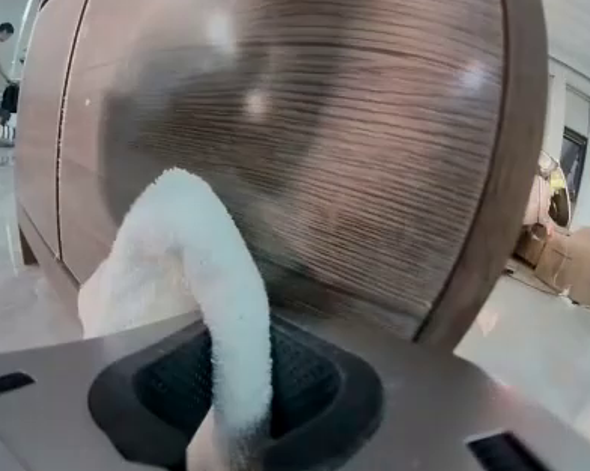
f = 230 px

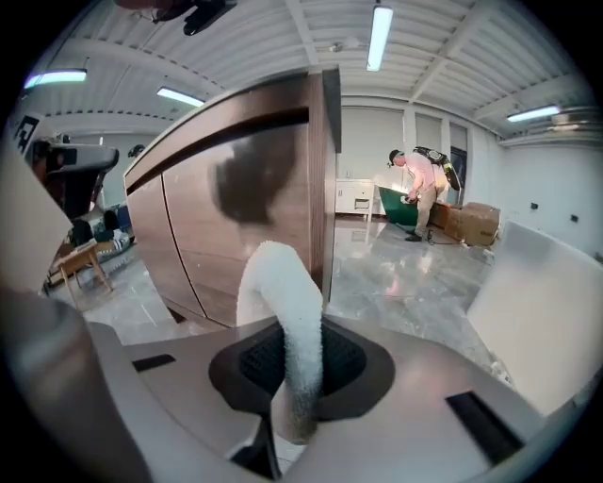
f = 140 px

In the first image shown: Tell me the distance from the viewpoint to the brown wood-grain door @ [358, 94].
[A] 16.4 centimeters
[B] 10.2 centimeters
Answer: B
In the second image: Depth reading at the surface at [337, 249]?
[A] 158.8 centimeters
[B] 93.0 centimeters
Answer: A
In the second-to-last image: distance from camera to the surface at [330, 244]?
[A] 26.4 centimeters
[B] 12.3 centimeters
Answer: B
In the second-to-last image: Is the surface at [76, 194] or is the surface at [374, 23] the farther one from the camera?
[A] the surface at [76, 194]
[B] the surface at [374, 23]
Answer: A
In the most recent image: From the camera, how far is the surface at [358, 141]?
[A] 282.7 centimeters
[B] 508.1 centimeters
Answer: A
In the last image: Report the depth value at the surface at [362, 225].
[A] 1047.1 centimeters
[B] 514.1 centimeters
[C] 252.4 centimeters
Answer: C
